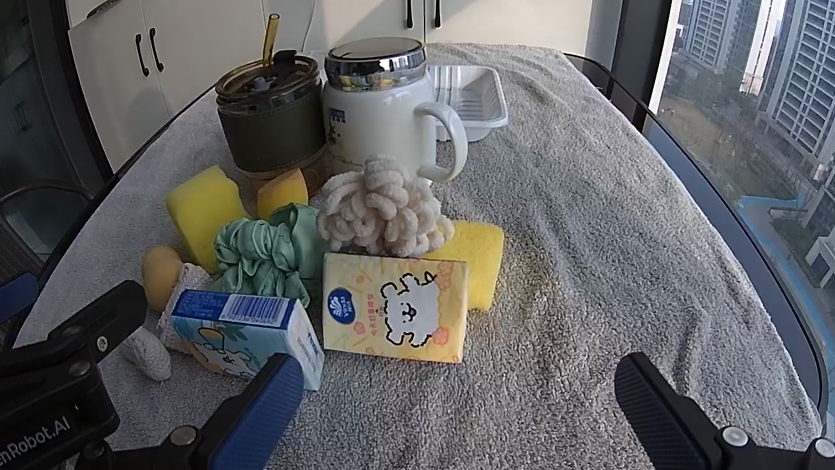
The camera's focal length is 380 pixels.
### If the two vertical halves of the frame changed places, would the green scrunchie be found to the right of the centre line?
yes

### Suppose a robot drags the green scrunchie a little to the left. Relative to the image, is that toward the centre or away from the centre?
away from the centre

